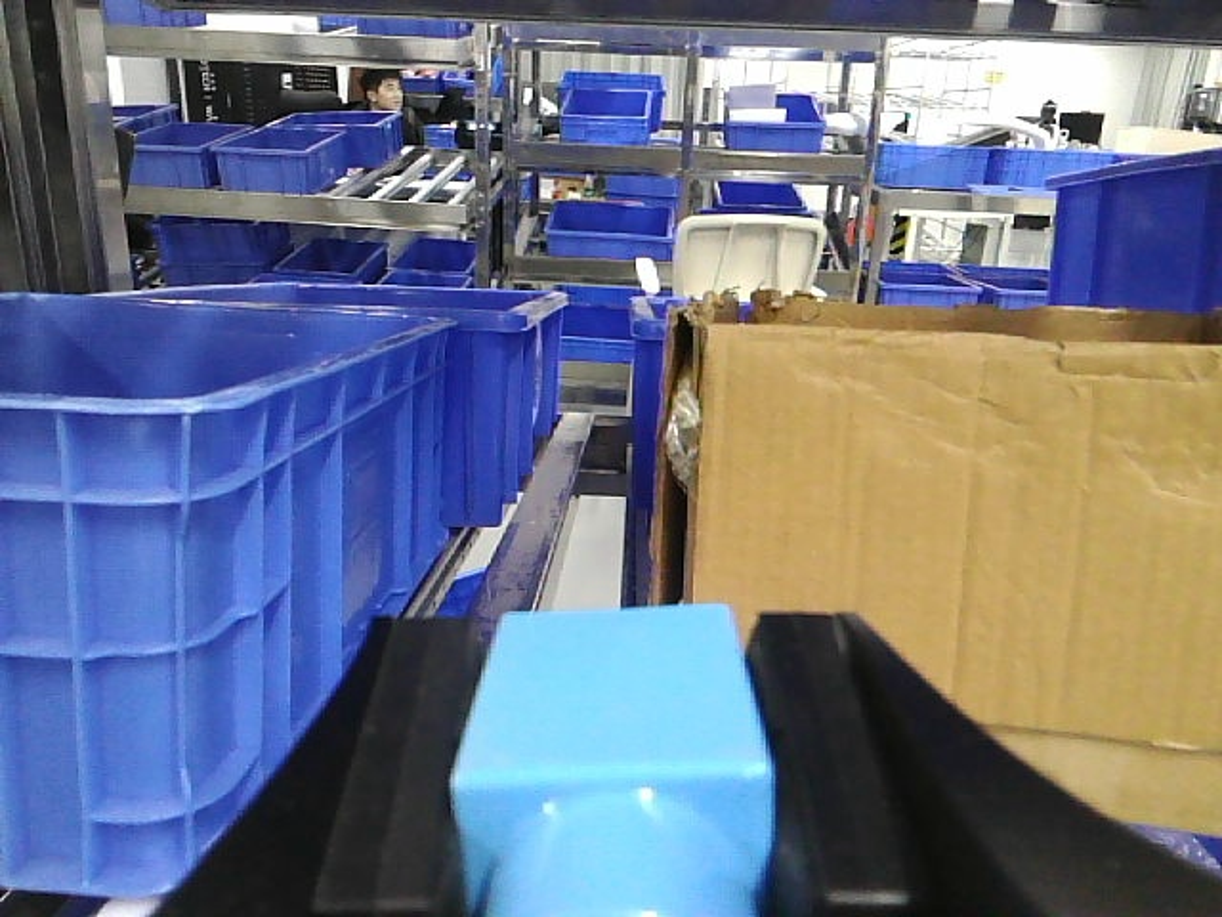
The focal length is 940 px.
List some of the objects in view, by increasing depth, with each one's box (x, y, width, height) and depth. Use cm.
1. large blue plastic bin: [0, 294, 449, 604]; 30.0 cm
2. brown cardboard box: [653, 298, 569, 537]; 36.9 cm
3. large blue plastic bin: [191, 285, 376, 240]; 69.8 cm
4. large blue plastic bin: [1048, 151, 174, 162]; 88.1 cm
5. white plastic chair: [672, 214, 155, 86]; 238.6 cm

